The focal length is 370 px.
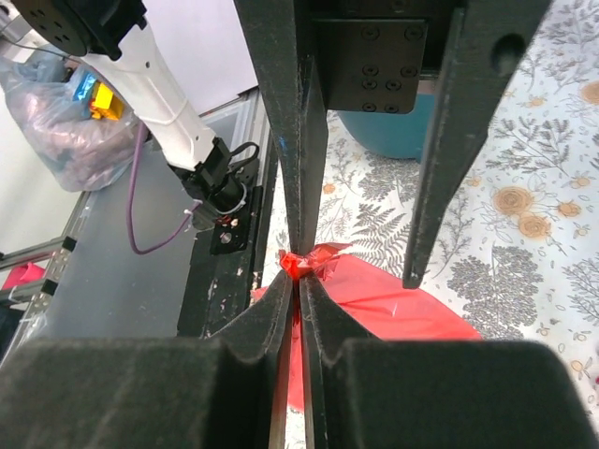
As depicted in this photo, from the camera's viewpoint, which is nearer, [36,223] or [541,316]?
[541,316]

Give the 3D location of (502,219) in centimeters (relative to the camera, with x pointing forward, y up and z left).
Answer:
(42.0, 1.1, -23.3)

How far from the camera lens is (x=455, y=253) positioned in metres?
0.424

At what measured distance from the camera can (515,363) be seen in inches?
1.30

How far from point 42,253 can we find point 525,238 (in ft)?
3.162

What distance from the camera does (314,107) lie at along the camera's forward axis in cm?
13.5

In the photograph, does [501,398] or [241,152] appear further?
[241,152]

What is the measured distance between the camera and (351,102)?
164 mm

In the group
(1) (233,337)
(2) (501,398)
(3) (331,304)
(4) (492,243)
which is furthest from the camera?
(4) (492,243)

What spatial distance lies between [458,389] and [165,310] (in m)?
0.621

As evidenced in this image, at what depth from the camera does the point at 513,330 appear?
0.358 metres

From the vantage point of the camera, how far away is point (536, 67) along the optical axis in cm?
50.7

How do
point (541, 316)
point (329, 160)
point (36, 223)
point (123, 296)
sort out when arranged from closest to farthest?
point (541, 316)
point (329, 160)
point (123, 296)
point (36, 223)

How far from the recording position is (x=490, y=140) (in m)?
0.480

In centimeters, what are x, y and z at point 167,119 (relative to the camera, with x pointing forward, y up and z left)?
(45.5, 13.6, 16.5)

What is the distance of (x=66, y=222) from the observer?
102.2cm

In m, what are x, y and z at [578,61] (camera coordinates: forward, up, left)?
(0.482, 0.222, -0.370)

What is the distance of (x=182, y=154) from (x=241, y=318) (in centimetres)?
45.5

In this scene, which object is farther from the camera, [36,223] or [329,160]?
[36,223]

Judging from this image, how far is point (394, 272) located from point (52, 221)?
3.282 feet

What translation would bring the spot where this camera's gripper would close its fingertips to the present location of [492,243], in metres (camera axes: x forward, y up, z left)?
(0.261, 0.002, -0.218)

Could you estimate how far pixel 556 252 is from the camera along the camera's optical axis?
377 mm

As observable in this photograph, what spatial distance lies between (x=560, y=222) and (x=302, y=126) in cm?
38.7

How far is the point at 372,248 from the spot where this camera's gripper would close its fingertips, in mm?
343

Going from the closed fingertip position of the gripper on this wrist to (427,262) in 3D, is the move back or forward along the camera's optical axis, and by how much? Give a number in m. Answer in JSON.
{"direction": "back", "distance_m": 0.021}

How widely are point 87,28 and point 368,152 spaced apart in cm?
38.8

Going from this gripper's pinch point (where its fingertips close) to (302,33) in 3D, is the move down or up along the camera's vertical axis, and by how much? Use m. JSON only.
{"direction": "up", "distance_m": 0.080}
